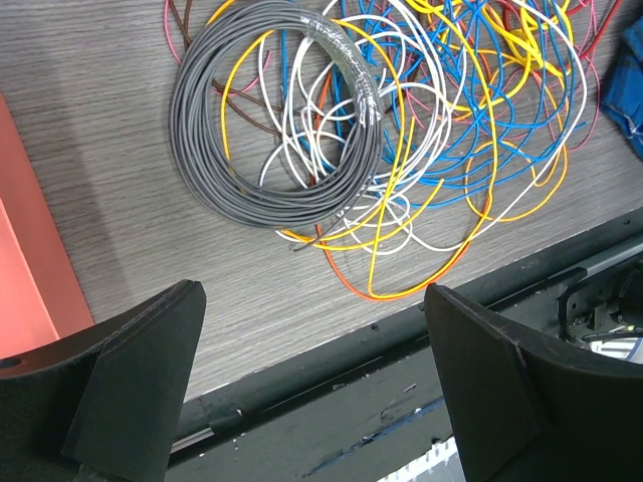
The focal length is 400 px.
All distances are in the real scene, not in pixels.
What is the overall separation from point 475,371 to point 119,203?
18.7 cm

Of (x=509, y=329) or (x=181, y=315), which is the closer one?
(x=509, y=329)

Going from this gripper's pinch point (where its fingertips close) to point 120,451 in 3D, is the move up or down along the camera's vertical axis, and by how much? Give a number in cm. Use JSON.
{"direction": "down", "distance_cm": 2.8}

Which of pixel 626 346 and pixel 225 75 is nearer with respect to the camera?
pixel 225 75

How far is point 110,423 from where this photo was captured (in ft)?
0.269

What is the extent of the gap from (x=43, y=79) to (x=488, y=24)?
244mm

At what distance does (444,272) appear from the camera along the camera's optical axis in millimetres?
310

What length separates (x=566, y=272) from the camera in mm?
397

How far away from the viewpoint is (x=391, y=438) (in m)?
0.328

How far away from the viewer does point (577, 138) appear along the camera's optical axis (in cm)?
34.1

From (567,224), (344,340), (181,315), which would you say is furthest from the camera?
(567,224)

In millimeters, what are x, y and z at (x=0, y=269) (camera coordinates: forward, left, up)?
(189, 156, -13)

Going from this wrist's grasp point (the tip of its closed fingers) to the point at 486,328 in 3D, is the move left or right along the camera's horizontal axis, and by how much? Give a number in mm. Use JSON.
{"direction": "right", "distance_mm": 43}

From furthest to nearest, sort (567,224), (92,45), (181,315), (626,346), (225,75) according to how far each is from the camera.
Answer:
(626,346) > (567,224) > (225,75) > (92,45) > (181,315)

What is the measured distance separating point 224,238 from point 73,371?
16.6cm

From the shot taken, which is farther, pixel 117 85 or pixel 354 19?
pixel 354 19

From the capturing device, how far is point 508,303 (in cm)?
36.3

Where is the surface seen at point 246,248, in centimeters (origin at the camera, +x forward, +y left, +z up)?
(24.0, 4.6, -0.3)

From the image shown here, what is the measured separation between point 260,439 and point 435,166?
23.1 cm

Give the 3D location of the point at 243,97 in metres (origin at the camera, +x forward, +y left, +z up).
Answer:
(0.218, 0.044, 0.080)

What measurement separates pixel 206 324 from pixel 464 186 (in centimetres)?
20.3

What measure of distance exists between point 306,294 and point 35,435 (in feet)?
0.680

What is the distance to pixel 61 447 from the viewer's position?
0.067m

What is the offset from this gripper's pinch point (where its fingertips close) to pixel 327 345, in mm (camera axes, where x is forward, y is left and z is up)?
(155, -7, -61)

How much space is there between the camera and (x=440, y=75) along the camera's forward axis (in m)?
0.247

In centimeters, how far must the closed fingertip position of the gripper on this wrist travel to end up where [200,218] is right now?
10.5

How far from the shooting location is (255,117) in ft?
0.734
